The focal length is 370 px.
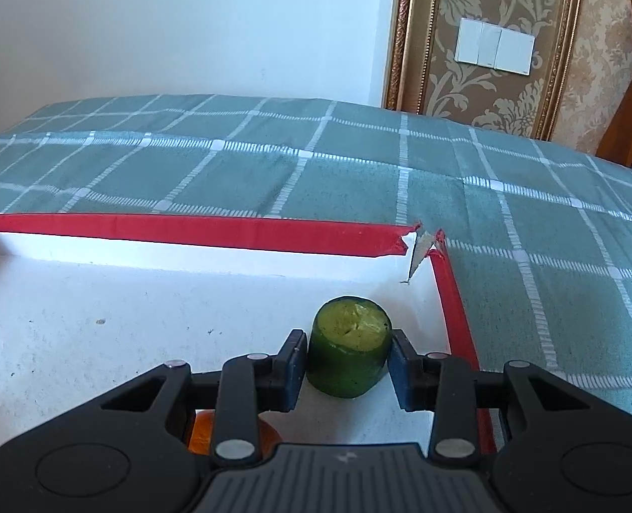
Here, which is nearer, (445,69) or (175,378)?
(175,378)

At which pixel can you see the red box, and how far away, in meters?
[199,229], 0.200 meters

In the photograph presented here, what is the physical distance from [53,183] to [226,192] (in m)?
0.19

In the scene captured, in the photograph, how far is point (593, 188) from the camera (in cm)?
33.1

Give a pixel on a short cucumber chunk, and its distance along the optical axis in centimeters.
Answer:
[349, 352], 12.2 centimeters

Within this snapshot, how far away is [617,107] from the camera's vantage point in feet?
2.29

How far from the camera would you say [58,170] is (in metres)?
0.32

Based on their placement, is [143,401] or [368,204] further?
[368,204]

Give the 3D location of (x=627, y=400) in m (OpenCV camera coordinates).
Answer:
(0.170, 0.082, 0.142)

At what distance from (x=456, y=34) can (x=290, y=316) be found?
64.2 cm

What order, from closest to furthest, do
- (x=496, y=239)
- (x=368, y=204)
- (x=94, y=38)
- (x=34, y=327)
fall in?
(x=34, y=327), (x=496, y=239), (x=368, y=204), (x=94, y=38)

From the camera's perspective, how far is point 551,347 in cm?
17.6

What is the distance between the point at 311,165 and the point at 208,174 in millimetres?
91

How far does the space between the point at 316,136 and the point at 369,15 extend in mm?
437

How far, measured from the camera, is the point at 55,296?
187 millimetres

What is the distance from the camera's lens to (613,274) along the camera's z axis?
0.23 meters

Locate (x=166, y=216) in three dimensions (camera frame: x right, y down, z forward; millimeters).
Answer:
(-85, -22, 199)

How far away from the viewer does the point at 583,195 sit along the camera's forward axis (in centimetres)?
31.8

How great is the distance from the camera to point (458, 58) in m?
0.60
